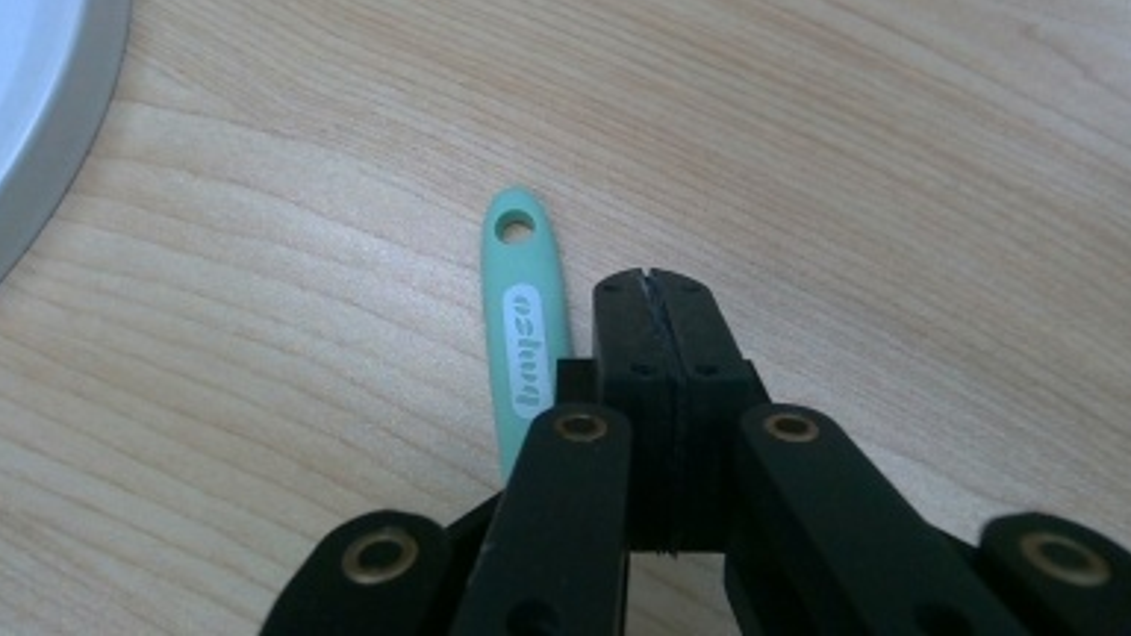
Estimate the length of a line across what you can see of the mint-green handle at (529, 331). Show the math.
Physical size ≈ 1.5 cm
Endpoints: (486, 336), (568, 328)
Size in the image = √((568 - 486)² + (336 - 328)²) = 82 px
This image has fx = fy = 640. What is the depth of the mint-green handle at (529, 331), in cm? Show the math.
Distance from the camera = focal length · physical size / size in the image = 640 · 1.5 / 82 = 11.7 cm
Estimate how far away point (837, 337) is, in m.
0.121
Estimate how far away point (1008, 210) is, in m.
0.128
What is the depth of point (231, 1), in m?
0.152
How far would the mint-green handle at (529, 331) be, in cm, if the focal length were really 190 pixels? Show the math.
Distance from the camera = focal length · physical size / size in the image = 190 · 1.5 / 82 = 3.5 cm
